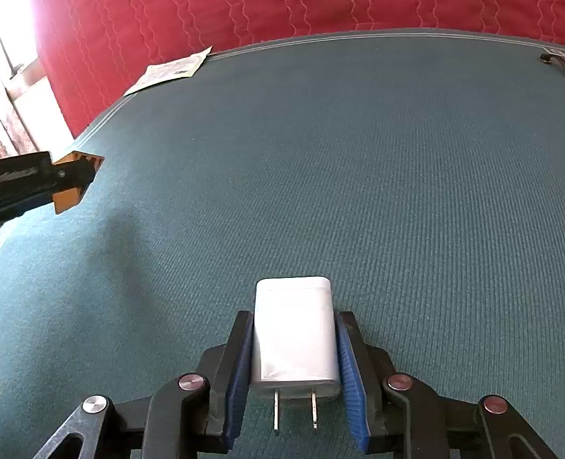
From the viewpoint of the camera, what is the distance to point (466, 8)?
33.5 centimetres

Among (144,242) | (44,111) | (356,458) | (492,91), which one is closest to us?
(356,458)

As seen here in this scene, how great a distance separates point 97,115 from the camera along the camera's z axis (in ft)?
2.322

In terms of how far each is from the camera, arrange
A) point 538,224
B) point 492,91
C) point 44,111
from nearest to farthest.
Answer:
1. point 538,224
2. point 492,91
3. point 44,111

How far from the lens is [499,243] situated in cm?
13.2

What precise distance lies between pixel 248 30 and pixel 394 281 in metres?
0.503

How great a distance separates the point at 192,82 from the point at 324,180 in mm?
314

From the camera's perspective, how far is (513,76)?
9.55 inches

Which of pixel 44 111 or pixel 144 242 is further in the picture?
pixel 44 111

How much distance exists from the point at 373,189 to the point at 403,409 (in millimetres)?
133

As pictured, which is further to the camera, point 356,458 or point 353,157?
point 353,157

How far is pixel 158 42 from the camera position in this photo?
52.6 centimetres

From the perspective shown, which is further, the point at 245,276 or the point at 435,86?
the point at 435,86

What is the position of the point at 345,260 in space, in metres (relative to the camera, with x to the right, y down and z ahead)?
(0.030, 0.014, 0.151)

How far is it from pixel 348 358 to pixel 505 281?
0.282 feet

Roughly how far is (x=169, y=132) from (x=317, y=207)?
0.206 m

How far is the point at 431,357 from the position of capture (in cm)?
10.8

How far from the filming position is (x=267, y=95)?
307mm

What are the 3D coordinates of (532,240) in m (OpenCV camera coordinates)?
(0.124, 0.005, 0.127)

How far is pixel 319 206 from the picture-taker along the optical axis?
18.0cm

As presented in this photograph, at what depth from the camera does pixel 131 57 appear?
0.563 m

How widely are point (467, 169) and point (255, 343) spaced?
15.8 centimetres

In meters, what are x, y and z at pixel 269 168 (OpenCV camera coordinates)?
(-0.009, -0.041, 0.218)
